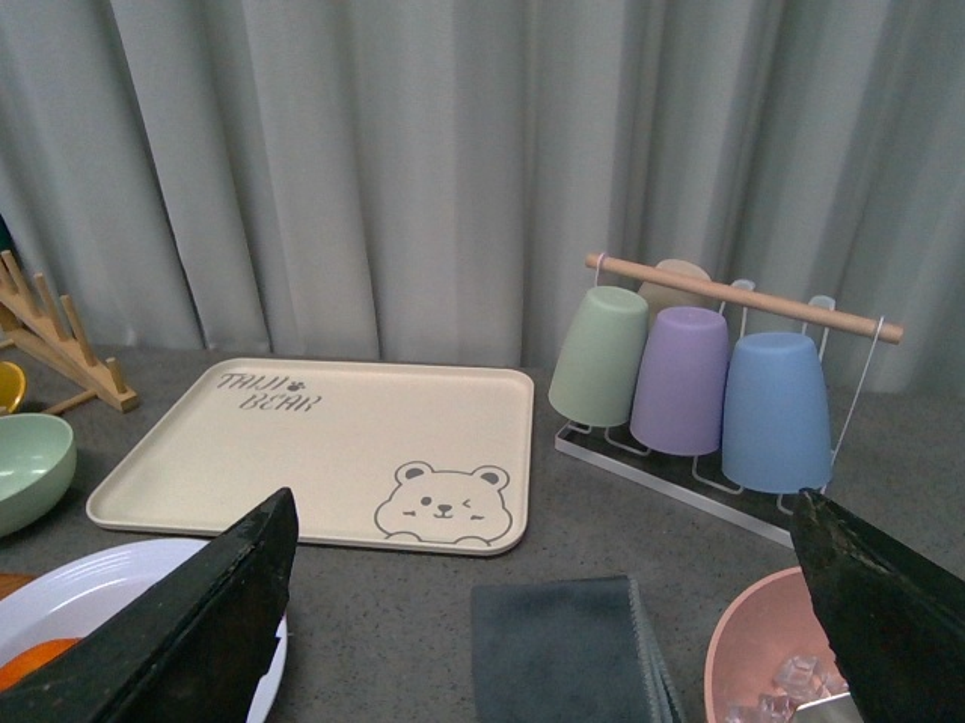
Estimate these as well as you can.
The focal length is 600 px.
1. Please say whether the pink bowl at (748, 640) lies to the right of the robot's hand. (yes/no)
yes
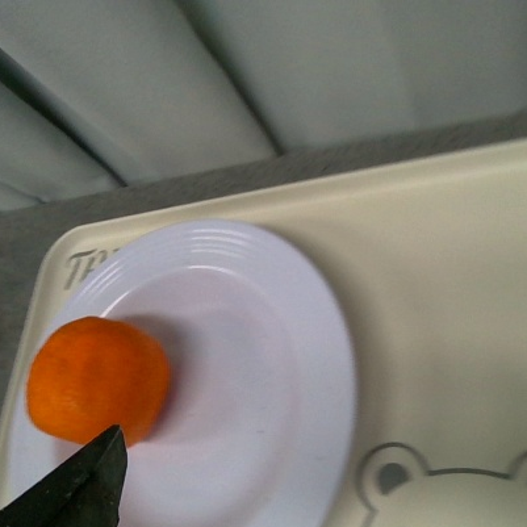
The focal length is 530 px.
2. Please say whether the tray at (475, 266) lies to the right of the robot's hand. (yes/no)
yes
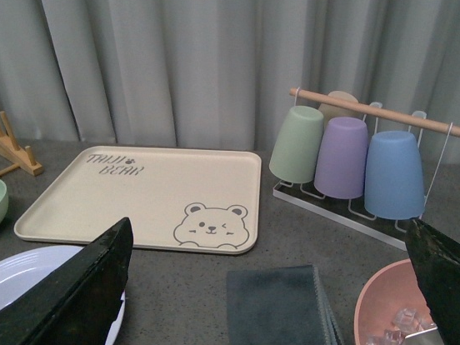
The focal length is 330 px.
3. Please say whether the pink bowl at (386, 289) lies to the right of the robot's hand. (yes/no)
yes
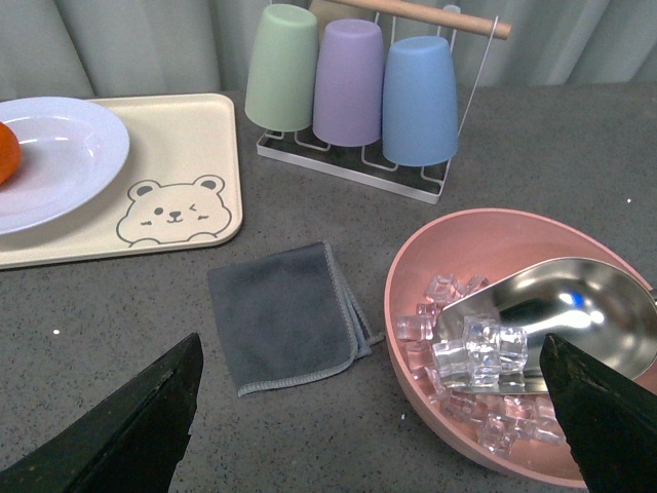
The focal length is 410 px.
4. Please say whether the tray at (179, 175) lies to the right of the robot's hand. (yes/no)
no
